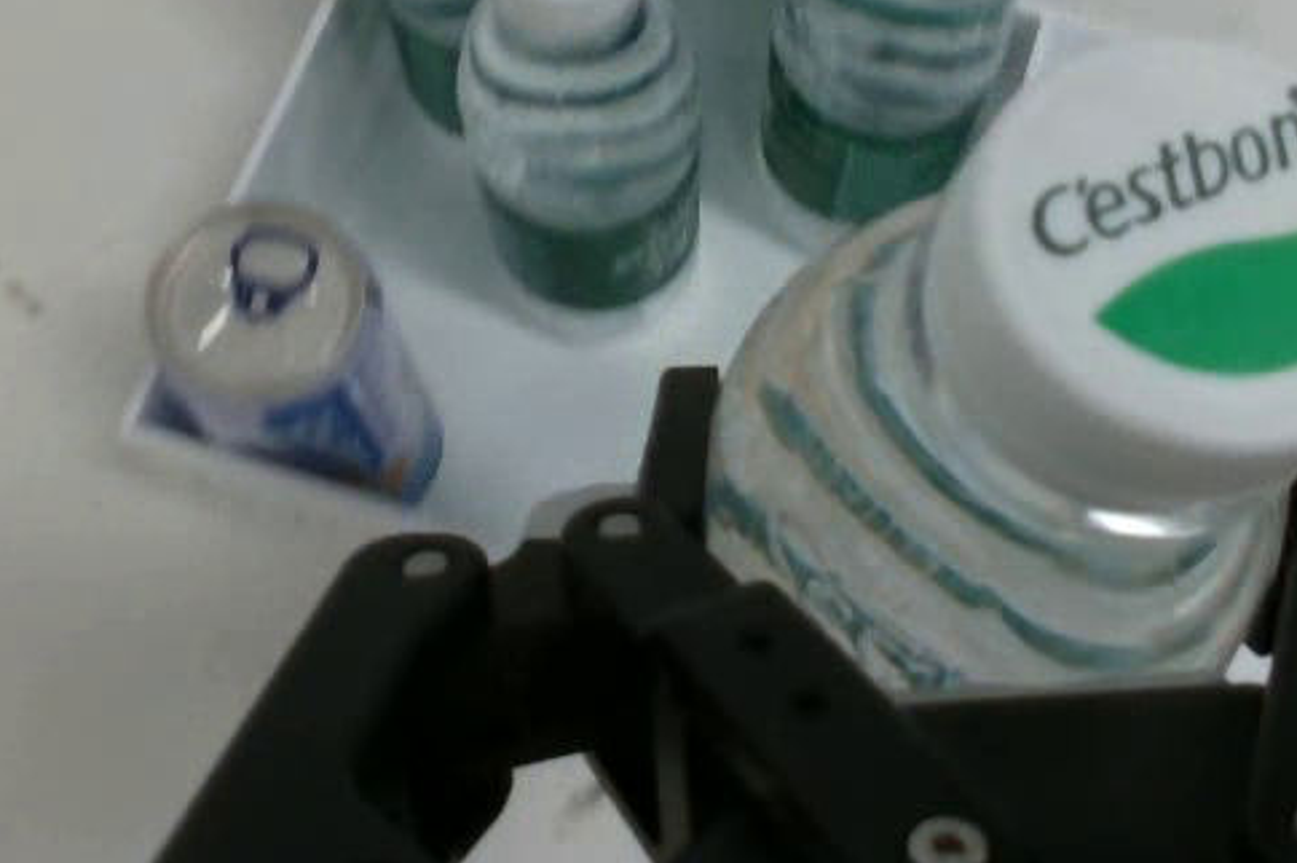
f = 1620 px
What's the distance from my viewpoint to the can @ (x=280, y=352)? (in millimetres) 356 mm
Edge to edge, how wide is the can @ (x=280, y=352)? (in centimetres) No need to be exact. 5 cm
